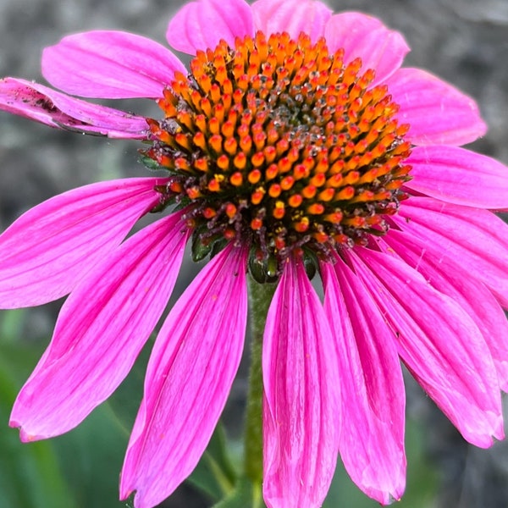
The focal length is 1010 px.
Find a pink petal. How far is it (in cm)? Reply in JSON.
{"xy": [189, 379], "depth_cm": 12.2}
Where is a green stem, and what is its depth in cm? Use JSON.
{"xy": [256, 384], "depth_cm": 14.2}
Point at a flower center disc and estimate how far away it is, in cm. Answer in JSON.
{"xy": [279, 149], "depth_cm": 12.8}
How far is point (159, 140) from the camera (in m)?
0.133
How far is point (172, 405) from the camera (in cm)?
12.1
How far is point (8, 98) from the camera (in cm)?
12.9
